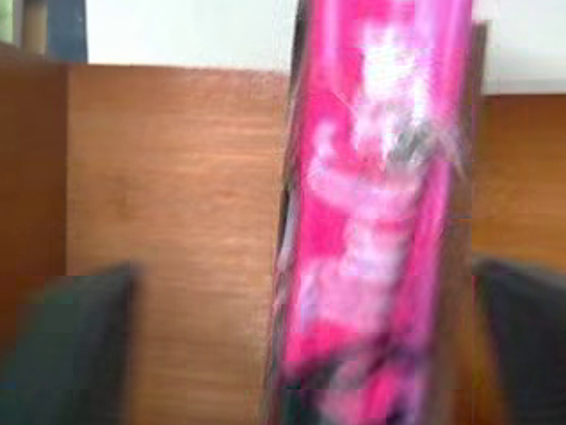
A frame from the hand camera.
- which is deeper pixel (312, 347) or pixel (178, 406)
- Pixel (178, 406)
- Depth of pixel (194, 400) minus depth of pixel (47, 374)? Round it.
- Around 23 centimeters
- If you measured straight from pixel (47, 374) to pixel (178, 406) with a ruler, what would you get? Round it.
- Around 24 centimeters
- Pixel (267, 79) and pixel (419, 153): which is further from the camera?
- Pixel (267, 79)
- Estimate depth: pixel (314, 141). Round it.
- Around 9 centimeters
